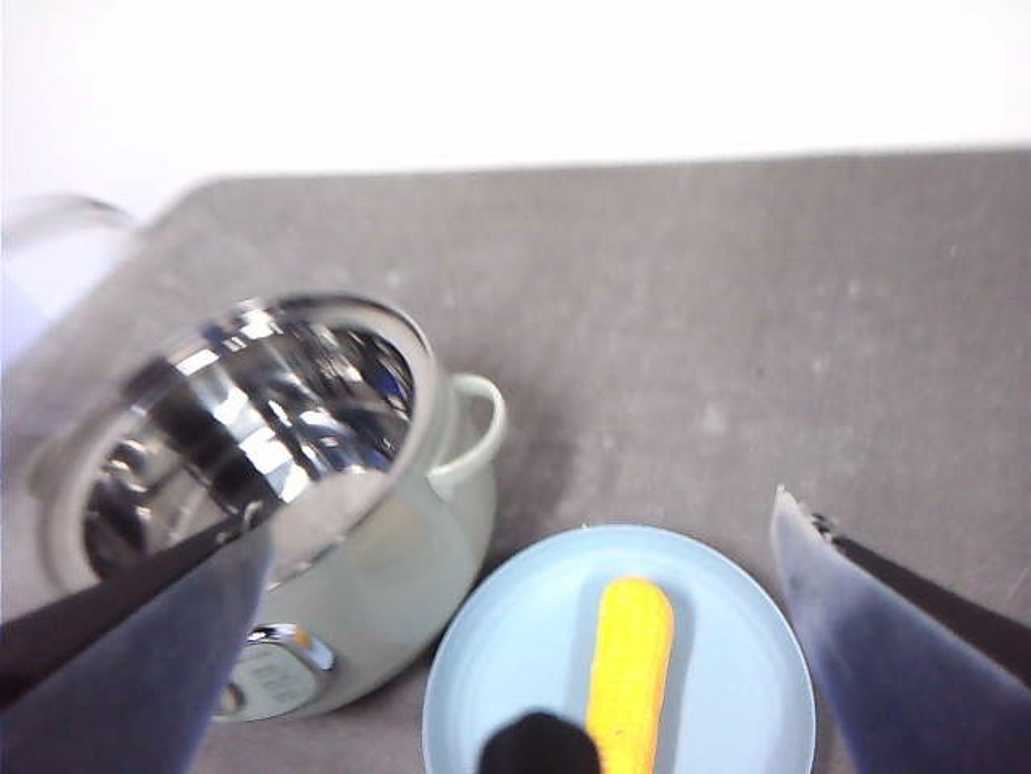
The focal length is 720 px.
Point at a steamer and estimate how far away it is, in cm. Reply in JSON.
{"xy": [290, 484], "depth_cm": 52.3}
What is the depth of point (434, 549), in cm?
38.8
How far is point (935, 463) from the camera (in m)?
0.445
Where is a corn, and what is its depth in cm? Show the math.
Position in the image: (632, 653)
Edges: (592, 671), (665, 681)
Apparent size = sqrt((665 - 592)^2 + (681 - 671)^2) = 74 px
Actual size ≈ 3.7 cm
Distance from the camera = focal length * actual size / apparent size = 720 * 3.7 / 74 = 36.0 cm
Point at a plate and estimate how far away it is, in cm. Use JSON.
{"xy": [725, 645], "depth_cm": 39.3}
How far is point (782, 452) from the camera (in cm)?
47.7
